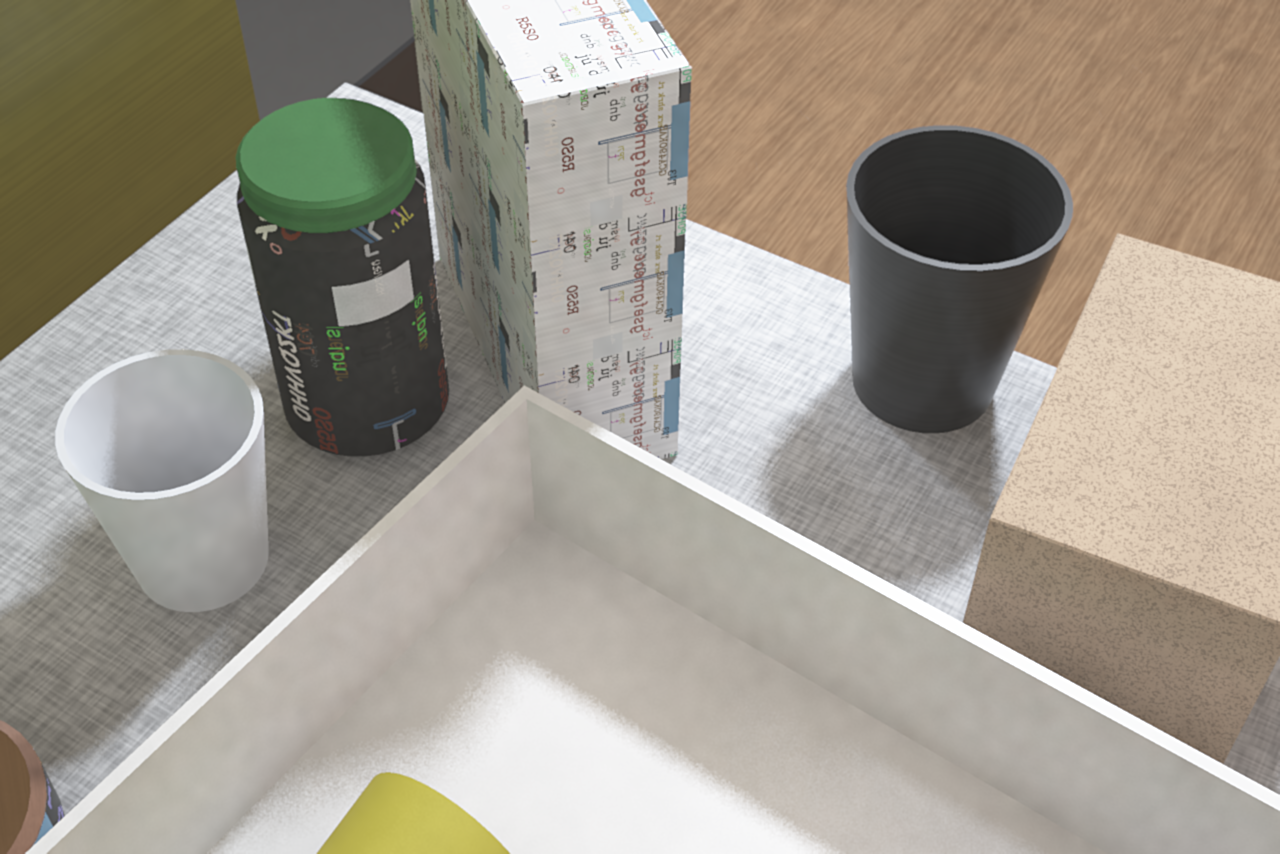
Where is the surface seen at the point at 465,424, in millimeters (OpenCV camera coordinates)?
(-75, -1, 703)

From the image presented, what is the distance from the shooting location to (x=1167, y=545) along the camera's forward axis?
1.780 feet

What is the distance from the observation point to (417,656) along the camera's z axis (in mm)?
619

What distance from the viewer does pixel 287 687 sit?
0.559m

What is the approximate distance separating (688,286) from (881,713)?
0.810 feet

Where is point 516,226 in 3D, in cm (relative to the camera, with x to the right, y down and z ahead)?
(-4.5, -7.3, 59.0)

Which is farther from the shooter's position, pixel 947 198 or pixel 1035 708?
pixel 947 198

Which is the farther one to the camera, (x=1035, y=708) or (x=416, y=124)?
(x=416, y=124)

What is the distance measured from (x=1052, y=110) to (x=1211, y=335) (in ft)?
6.091

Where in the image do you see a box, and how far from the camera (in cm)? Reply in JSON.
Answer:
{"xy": [564, 198], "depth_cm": 56.6}

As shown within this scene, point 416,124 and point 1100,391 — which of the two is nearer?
point 1100,391

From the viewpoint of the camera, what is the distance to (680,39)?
2.489 metres

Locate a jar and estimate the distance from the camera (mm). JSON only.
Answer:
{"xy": [344, 274], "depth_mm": 607}

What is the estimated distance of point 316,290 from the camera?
24.10 inches

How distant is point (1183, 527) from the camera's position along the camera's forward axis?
0.548 metres

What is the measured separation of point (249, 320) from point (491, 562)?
0.607 feet

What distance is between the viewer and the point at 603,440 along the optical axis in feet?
1.958

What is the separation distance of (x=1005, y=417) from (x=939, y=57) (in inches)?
73.33

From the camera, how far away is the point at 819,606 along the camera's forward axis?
578mm
